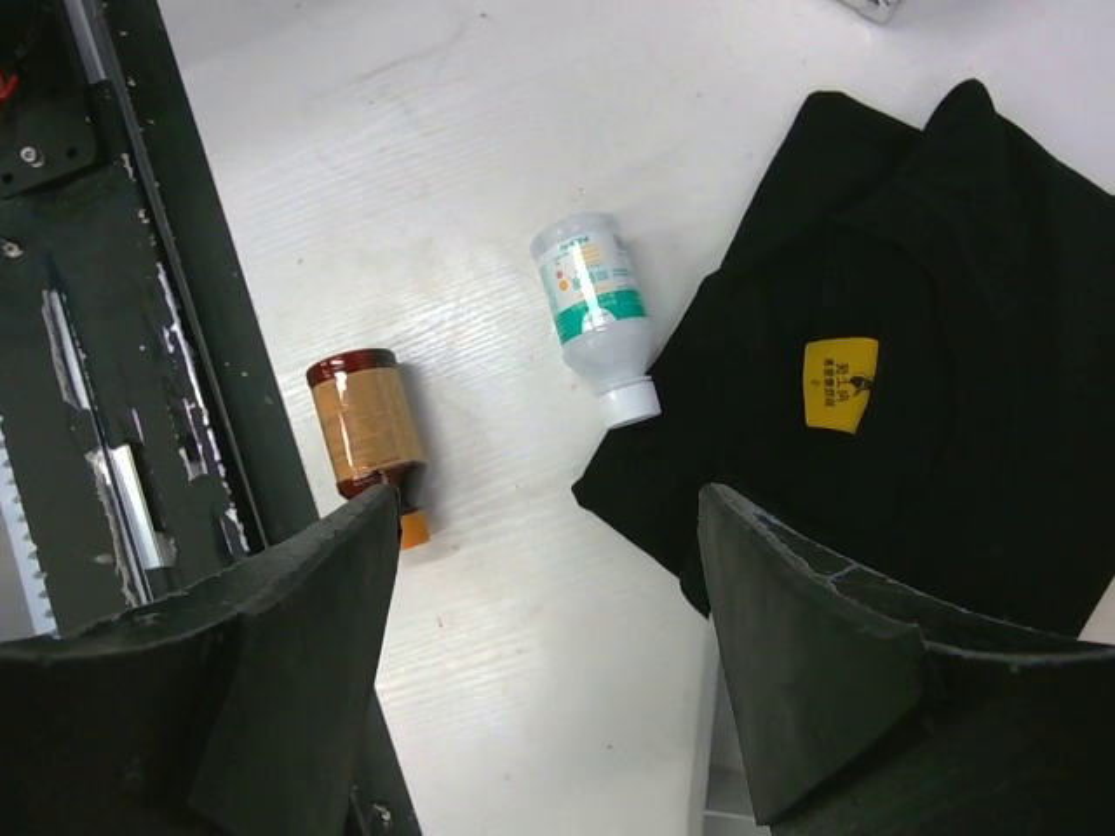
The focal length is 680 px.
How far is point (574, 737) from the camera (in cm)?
34.3
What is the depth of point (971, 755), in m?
0.057
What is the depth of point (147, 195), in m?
0.385
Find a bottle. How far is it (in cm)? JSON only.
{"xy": [605, 335], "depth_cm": 31.4}
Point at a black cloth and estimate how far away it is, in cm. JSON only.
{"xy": [943, 242], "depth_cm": 31.3}
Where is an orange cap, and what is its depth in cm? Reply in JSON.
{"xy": [415, 530], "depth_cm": 32.9}
